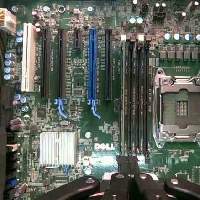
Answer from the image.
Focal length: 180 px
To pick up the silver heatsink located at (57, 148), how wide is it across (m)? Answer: 0.045 m.
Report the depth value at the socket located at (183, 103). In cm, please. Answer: 23.5 cm.
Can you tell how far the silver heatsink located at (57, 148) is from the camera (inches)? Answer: 8.9 in.
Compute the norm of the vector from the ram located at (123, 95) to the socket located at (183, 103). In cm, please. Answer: 7.9 cm.
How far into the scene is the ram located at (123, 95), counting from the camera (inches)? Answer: 9.2 in.
